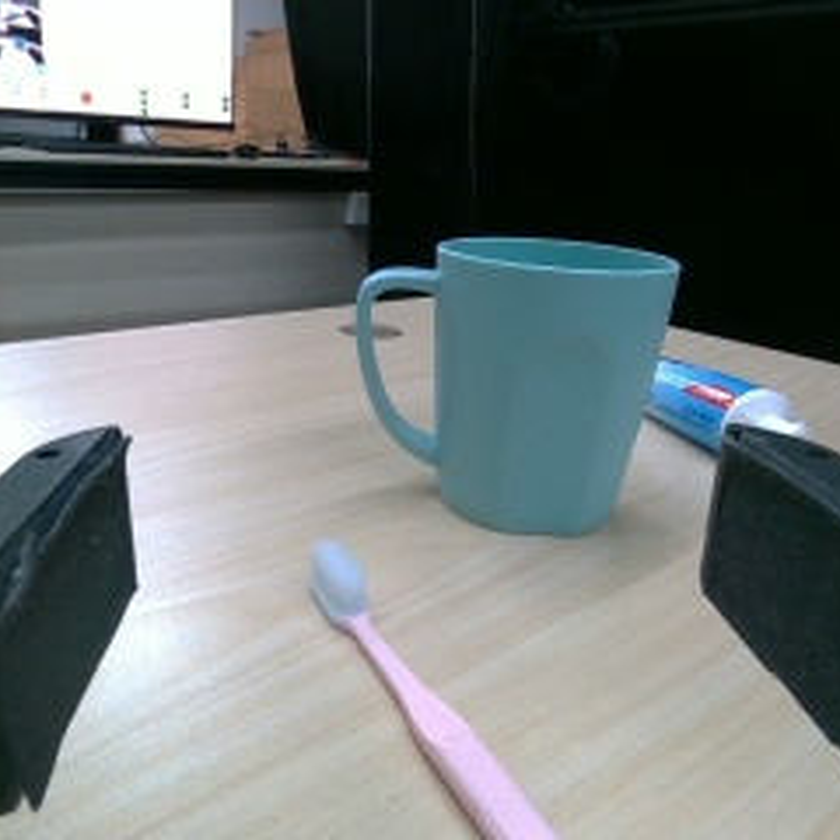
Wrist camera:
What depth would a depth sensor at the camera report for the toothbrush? 188 millimeters
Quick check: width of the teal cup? 108 millimeters
